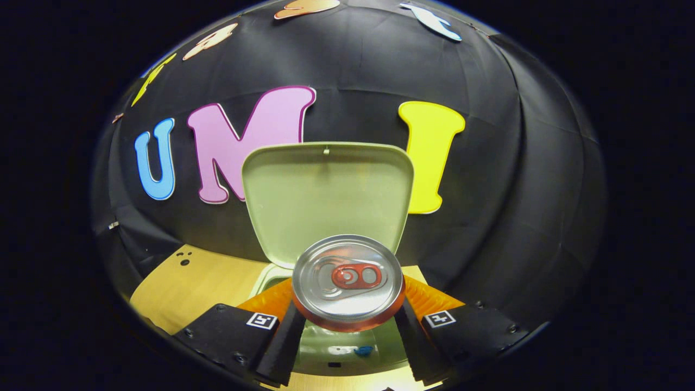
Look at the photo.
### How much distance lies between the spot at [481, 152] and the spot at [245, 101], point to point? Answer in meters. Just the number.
0.587

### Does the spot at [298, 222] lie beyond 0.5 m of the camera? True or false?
False.

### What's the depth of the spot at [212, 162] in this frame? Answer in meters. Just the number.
0.327

